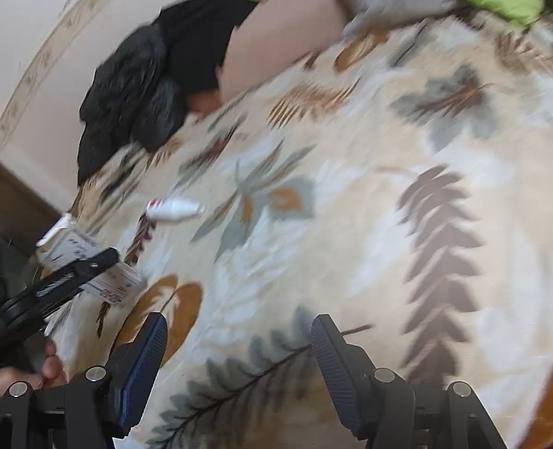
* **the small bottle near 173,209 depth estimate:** 14.3 inches
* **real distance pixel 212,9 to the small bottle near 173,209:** 22.5 inches
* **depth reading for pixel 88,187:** 27.8 inches
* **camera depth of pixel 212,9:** 22.1 inches
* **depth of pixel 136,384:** 2.8 inches
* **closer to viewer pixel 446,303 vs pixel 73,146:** pixel 446,303
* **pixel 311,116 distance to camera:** 13.9 inches
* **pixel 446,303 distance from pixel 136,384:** 6.2 inches
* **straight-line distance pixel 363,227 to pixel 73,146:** 47.4 inches
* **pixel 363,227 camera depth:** 8.1 inches
